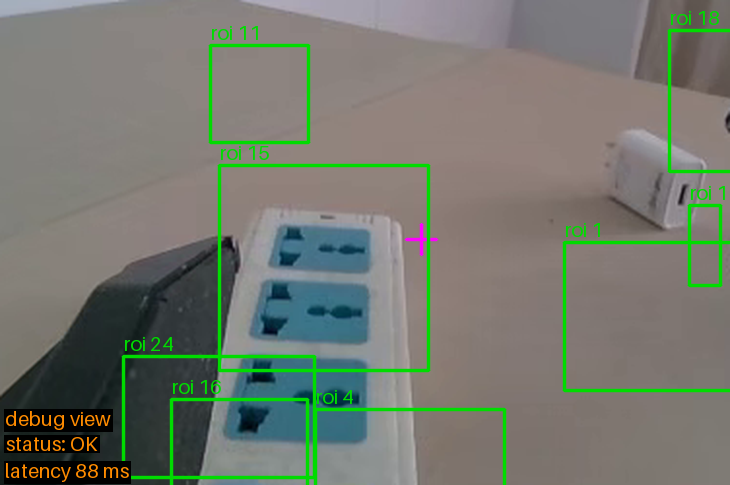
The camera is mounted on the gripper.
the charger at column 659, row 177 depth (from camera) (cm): 38.4
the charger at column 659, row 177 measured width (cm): 5.0
